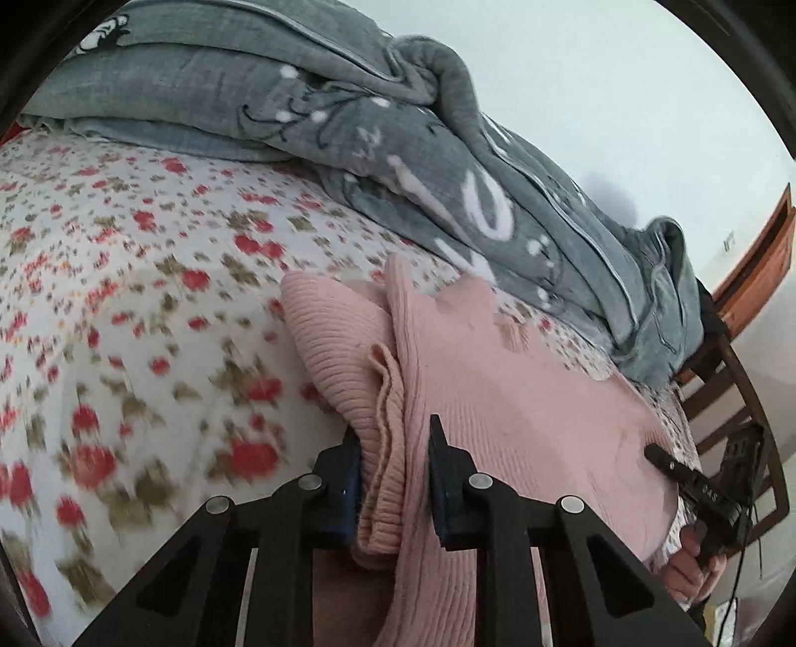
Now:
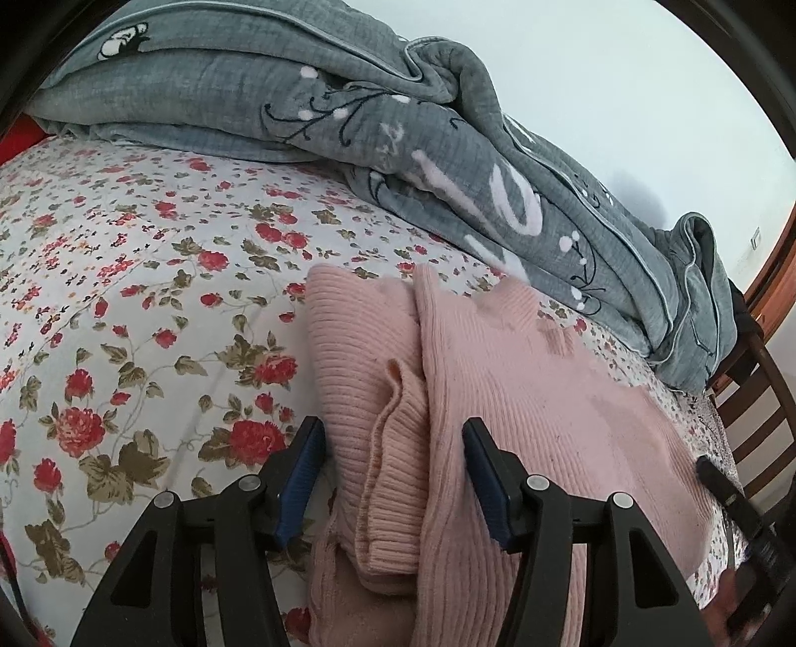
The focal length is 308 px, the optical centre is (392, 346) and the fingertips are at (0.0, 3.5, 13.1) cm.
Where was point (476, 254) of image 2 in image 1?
[445, 256]
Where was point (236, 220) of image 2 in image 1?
[214, 231]
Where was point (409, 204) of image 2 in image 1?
[382, 208]
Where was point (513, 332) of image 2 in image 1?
[475, 332]
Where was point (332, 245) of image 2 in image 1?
[307, 254]
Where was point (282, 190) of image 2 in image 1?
[258, 194]
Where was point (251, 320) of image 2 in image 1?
[238, 342]
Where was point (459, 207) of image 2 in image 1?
[432, 212]
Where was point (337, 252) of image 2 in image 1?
[313, 261]
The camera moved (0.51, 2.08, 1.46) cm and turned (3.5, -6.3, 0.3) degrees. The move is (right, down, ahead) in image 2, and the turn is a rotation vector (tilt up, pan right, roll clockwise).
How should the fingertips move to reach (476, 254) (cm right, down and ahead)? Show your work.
Same point in image 1: (445, 256)
Lens distortion: too large to triangulate
Depth by eye: about 32.8 cm
Right of the camera: about 9.5 cm
Down from the camera: about -10.4 cm
Offset = (right, down, depth) - fingertips = (9.5, -10.4, 32.8) - (0.0, 3.5, 13.1) = (9.5, -13.9, 19.7) cm
Between the fingers? no
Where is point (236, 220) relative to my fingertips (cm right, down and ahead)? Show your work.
Same point in image 1: (214, 231)
Lens distortion: noticeable, but triangulation still works here
Corrected for the turn = (214, 231) rotated by (-3.5, 6.3, -0.3) degrees = (259, 258)
Disparity in y = 258 - 220 = 38 px
Pixels from centre = 258 - 346 = -88 px
Depth = (focal length * move down - pixels from centre * move ahead) / disparity = (308 * 2.08 - (-88) * 1.46) / 38 = (640.64 - (-128.48)) / 38 = 769.12 / 38 = 20.2 cm
Right of the camera: about -12.2 cm
Down from the camera: about -9.8 cm
Offset = (right, down, depth) - fingertips = (-12.2, -9.8, 20.2) - (0.0, 3.5, 13.1) = (-12.2, -13.3, 7.1) cm
Between the fingers? no
